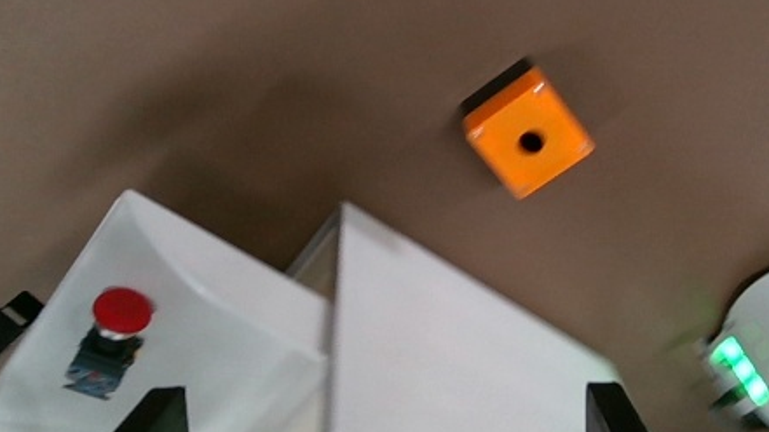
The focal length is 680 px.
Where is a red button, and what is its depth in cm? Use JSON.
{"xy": [121, 309], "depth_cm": 46.6}
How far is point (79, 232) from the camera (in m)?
0.637
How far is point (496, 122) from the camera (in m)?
0.541
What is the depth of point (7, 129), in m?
0.583
